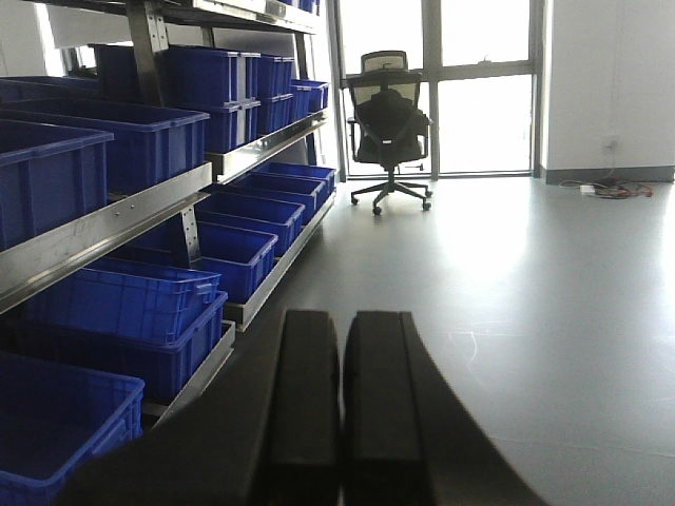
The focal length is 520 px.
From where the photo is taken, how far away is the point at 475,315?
2072 mm

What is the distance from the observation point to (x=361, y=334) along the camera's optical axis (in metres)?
0.106

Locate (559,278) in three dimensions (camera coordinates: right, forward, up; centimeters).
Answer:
(103.8, 235.0, -22.5)

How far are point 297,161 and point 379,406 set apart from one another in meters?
3.428

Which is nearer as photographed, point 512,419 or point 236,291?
point 512,419

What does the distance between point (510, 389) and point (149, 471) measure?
171.6 centimetres

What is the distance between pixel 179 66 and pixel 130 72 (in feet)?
0.517

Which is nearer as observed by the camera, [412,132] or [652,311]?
[652,311]

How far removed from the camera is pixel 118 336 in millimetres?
1296

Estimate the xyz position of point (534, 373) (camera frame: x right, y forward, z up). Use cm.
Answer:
(66.2, 168.1, -46.5)

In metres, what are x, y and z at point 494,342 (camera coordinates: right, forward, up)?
(0.597, 1.877, -0.407)

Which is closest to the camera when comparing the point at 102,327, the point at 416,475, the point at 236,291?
the point at 416,475

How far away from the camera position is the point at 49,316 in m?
1.336

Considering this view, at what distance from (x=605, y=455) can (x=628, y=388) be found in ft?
1.091

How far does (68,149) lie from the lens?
3.054 ft

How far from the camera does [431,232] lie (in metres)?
3.075

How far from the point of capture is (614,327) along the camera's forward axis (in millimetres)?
1918

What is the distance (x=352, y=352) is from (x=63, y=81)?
5.964 ft

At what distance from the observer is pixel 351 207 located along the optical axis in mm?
3739

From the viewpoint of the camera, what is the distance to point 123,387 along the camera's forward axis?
3.818 feet

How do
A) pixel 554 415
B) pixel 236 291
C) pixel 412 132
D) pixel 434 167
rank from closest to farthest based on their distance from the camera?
1. pixel 554 415
2. pixel 236 291
3. pixel 412 132
4. pixel 434 167

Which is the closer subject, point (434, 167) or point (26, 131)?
point (26, 131)

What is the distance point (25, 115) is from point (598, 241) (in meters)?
2.638
